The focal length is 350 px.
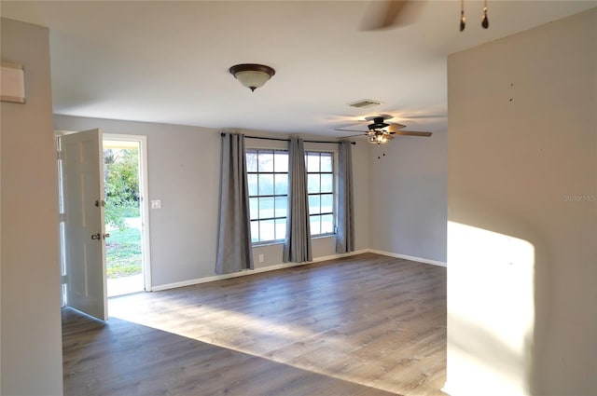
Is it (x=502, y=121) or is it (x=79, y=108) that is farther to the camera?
(x=79, y=108)

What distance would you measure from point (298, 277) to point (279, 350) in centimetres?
245

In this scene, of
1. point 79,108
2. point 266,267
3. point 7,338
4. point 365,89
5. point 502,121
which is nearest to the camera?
point 7,338

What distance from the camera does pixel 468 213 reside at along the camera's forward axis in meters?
2.17

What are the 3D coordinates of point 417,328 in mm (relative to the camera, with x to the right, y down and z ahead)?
(1205, 1323, 3527)

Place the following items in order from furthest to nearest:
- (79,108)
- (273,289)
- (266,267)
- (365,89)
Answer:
(266,267), (273,289), (79,108), (365,89)

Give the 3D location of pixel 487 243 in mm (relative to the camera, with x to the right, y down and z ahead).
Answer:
(1128, 273, 2080)

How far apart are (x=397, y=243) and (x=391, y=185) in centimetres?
113

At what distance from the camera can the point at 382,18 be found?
1707 mm

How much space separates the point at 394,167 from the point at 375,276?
7.57ft

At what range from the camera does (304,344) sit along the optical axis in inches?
126

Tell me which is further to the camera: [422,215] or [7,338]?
[422,215]

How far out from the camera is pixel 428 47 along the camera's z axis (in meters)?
2.08

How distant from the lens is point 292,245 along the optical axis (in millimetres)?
6020

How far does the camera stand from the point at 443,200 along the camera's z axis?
5977 millimetres

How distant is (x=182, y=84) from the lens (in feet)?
9.30

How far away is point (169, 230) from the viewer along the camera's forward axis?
495cm

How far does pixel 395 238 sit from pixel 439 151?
1.88m

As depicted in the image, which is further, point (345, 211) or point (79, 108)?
point (345, 211)

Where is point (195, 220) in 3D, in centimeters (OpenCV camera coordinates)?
(-153, 33, 517)

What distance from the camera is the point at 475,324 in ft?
7.04

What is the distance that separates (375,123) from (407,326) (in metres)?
2.40

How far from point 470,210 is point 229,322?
8.79 feet
